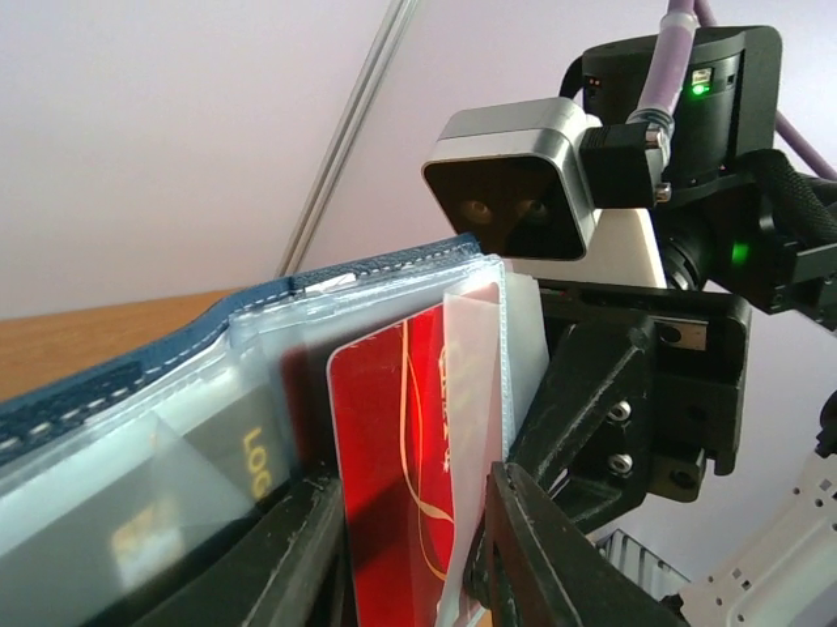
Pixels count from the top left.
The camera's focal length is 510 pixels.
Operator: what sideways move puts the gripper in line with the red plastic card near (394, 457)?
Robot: left by 0.4 cm
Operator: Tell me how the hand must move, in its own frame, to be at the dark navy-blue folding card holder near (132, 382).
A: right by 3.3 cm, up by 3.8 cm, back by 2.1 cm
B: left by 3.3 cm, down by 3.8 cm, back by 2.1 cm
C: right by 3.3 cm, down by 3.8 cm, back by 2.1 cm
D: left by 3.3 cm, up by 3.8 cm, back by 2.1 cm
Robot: D
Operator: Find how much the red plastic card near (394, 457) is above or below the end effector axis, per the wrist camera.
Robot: up by 0.9 cm
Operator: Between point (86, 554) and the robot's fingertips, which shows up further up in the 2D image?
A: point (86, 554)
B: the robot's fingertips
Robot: B
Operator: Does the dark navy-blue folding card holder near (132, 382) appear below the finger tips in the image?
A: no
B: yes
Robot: A
